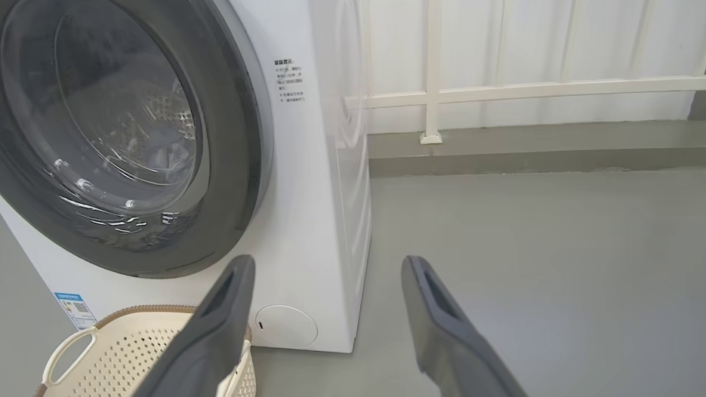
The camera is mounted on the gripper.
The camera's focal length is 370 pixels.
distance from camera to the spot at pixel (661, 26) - 1044 mm.
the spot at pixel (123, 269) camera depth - 511 mm.
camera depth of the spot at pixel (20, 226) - 548 mm.
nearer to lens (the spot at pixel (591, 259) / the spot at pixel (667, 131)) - The spot at pixel (591, 259).
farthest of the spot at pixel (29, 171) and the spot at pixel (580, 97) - The spot at pixel (580, 97).
